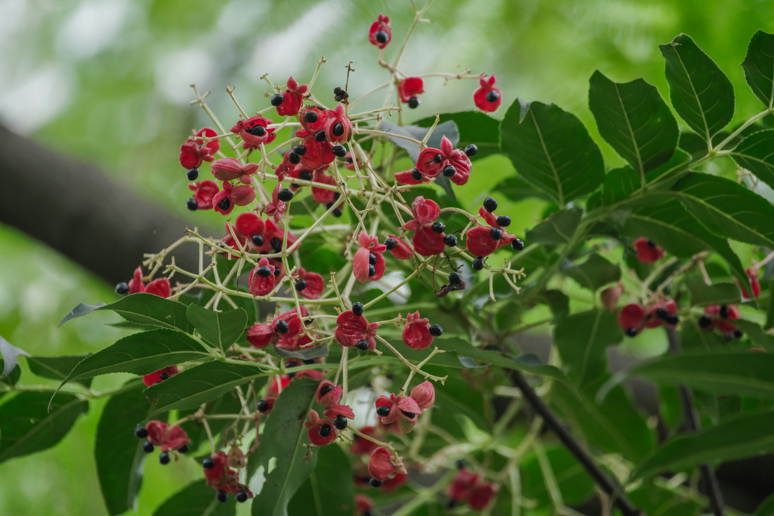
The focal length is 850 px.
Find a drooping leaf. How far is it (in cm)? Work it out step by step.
Pixel: (202, 385)
Edges: (149, 397), (261, 370)
Size in the image = √((261 - 149)² + (397 - 370)²) = 115 px
Real size ≈ 3.9 cm
Depth = focal length · real size / size in the image = 850 · 3.9 / 115 = 28.8 cm
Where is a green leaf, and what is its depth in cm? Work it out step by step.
Pixel: (140, 355)
Edges: (59, 386), (197, 343)
Size in the image = √((197 - 59)² + (386 - 343)²) = 145 px
Real size ≈ 4.6 cm
Depth = focal length · real size / size in the image = 850 · 4.6 / 145 = 27.0 cm
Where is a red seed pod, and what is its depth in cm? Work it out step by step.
Pixel: (354, 329)
Edges: (336, 323), (375, 340)
Size in the image = √((375 - 336)² + (340 - 323)²) = 43 px
Real size ≈ 1.3 cm
Depth = focal length · real size / size in the image = 850 · 1.3 / 43 = 25.7 cm
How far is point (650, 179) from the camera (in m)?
0.33
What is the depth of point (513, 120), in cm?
30.8
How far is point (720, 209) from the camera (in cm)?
31.2
